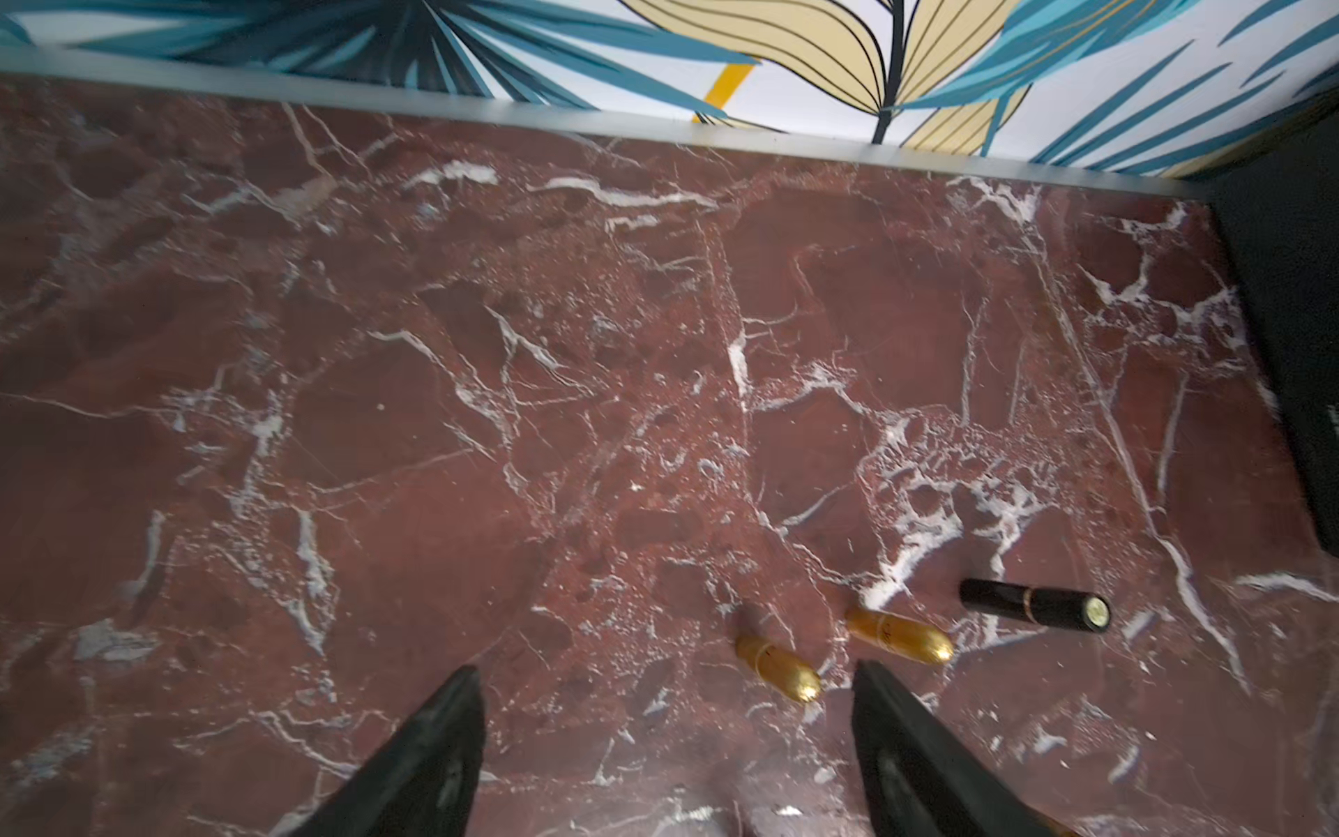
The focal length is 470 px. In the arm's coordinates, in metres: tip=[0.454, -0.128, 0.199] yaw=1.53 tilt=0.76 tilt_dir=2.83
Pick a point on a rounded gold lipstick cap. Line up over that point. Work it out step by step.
Rounded gold lipstick cap: at (918, 640)
Going straight down, the gripper lands at: (589, 597)
Error right in the image ~ 0.158 m
Error up in the image ~ -0.018 m
Image right, in the arm's axes = (cos(yaw), sin(yaw)) = (cos(1.53), sin(1.53)) = (0.041, 0.999)
Image up, in the arm's axes = (-sin(yaw), cos(yaw)) = (-0.999, 0.041)
Move = error right * image right + error up * image up = 0.158 * (0.041, 0.999) + (-0.018) * (-0.999, 0.041) = (0.024, 0.157) m
New position = tip + move = (0.454, -0.128) + (0.024, 0.157) = (0.478, 0.029) m
Length of the move = sqrt(0.024**2 + 0.157**2) = 0.159 m
Already lined up (within 0.02 m)? 0.159 >= 0.02, so no
